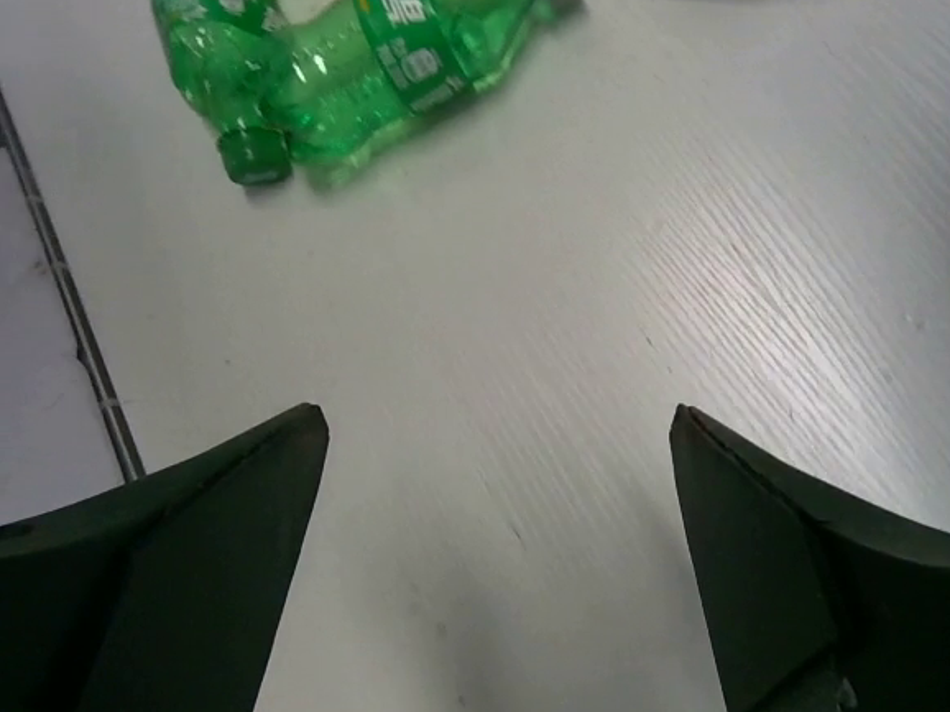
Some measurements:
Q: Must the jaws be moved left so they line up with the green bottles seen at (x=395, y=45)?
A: yep
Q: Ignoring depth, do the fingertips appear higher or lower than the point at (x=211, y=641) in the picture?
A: higher
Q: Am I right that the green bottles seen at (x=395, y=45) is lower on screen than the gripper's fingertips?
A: nope
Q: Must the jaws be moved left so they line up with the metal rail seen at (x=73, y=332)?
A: yep
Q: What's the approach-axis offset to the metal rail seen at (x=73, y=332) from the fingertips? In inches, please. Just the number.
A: 5.9
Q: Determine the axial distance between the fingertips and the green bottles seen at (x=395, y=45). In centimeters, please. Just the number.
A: 18.8
